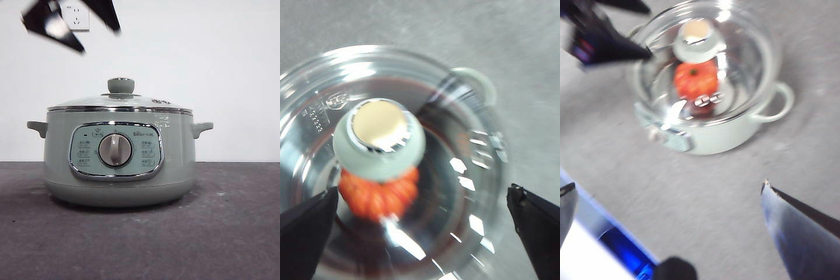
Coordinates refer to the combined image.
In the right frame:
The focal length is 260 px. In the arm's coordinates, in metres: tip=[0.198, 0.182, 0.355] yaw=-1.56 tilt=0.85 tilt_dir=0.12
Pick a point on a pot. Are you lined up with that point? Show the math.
Pot: at (724, 136)
Spot straight below the gripper: (692, 249)
Offset right in the image ~ 0.058 m
Offset up in the image ~ 0.156 m
Image right, in the arm's axes = (cos(yaw), sin(yaw)) = (cos(-1.56), sin(-1.56)) = (0.011, -1.000)
Image up, in the arm's axes = (-sin(yaw), cos(yaw)) = (1.000, 0.011)
Move = offset right * image right + offset up * image up = 0.058 * (0.011, -1.000) + 0.156 * (1.000, 0.011) = (0.157, -0.056) m
Target = tip + move = (0.198, 0.182) + (0.157, -0.056) = (0.355, 0.126) m
Length of the move = sqrt(0.157**2 + (-0.056)**2) = 0.167 m
Lined up (within 0.02 m)? 0.167 >= 0.02, so no
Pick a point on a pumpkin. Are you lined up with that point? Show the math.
Pumpkin: at (696, 79)
Spot straight below the gripper: (692, 249)
Offset right in the image ~ 0.019 m
Offset up in the image ~ 0.256 m
Image right, in the arm's axes = (cos(yaw), sin(yaw)) = (cos(-1.56), sin(-1.56)) = (0.011, -1.000)
Image up, in the arm's axes = (-sin(yaw), cos(yaw)) = (1.000, 0.011)
Move = offset right * image right + offset up * image up = 0.019 * (0.011, -1.000) + 0.256 * (1.000, 0.011) = (0.256, -0.016) m
Target = tip + move = (0.198, 0.182) + (0.256, -0.016) = (0.454, 0.166) m
Length of the move = sqrt(0.256**2 + (-0.016)**2) = 0.256 m
Lined up (within 0.02 m)? 0.256 >= 0.02, so no
